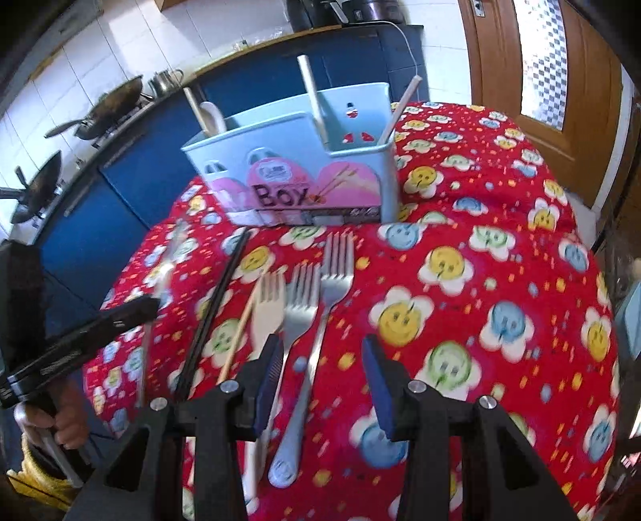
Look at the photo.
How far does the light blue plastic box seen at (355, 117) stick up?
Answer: The light blue plastic box seen at (355, 117) rises 0.104 m from the table.
